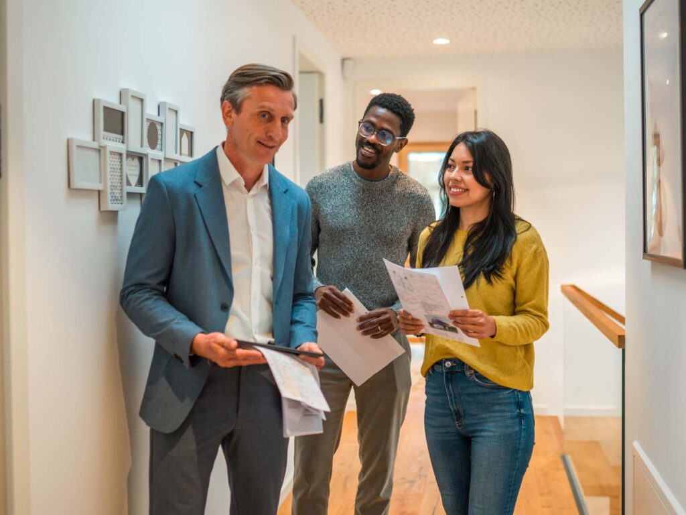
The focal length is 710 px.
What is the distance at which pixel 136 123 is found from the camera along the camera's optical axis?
187 centimetres

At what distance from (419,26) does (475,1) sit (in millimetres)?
548

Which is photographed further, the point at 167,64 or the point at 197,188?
the point at 167,64

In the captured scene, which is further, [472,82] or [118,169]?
[472,82]

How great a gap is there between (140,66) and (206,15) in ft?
2.06

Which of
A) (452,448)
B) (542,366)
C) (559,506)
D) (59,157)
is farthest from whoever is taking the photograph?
(542,366)

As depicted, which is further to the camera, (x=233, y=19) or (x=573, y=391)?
(x=573, y=391)

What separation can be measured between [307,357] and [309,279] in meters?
0.29

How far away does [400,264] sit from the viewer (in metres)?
2.38

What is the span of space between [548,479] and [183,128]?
2.65 m

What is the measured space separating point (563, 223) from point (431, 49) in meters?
1.52

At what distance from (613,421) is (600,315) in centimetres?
46

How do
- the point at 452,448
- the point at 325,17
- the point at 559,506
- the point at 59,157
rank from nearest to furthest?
the point at 59,157 < the point at 452,448 < the point at 559,506 < the point at 325,17

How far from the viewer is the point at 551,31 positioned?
14.4ft

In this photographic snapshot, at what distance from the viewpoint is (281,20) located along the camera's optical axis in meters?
3.49

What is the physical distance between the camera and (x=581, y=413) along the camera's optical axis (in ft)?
10.9

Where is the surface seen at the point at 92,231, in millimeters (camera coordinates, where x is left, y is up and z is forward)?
(595, 61, 1688)

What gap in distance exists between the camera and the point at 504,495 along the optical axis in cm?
175

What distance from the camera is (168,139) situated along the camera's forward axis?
209 centimetres

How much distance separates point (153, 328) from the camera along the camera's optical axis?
155 centimetres

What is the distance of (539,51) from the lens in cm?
497

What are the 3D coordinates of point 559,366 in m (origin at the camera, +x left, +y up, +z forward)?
(-1.53, -0.77, 5.02)

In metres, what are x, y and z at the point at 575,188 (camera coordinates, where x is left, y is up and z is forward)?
(-1.64, 0.49, 5.00)
